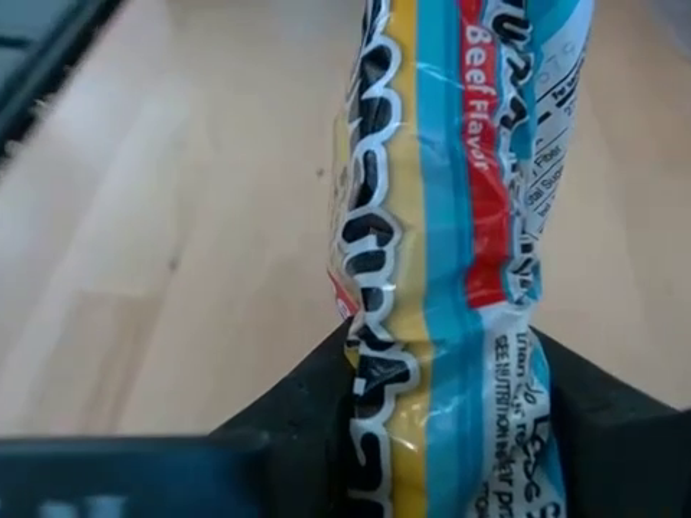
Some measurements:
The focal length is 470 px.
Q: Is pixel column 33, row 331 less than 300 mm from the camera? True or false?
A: true
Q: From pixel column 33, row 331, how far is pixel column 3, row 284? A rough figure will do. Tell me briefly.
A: roughly 28 mm
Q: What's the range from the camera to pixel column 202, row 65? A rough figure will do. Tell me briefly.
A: 259 mm or so.
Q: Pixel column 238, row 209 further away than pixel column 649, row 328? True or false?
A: true
